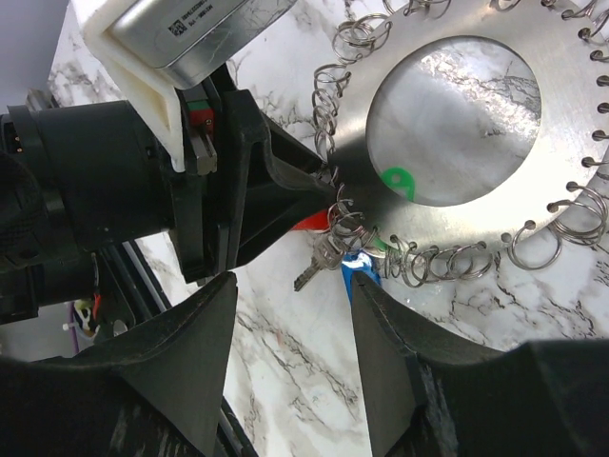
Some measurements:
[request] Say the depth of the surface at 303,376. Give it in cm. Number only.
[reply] 26.7
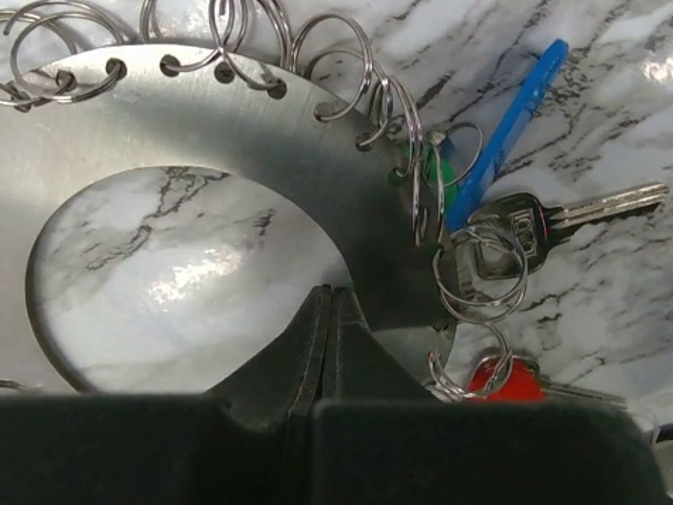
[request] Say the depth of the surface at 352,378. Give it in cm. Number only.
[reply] 8.6
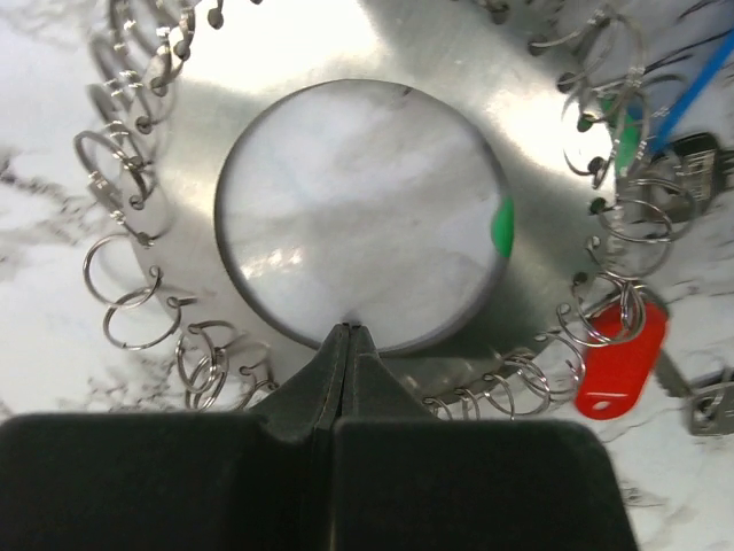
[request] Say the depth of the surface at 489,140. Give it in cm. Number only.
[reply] 12.0
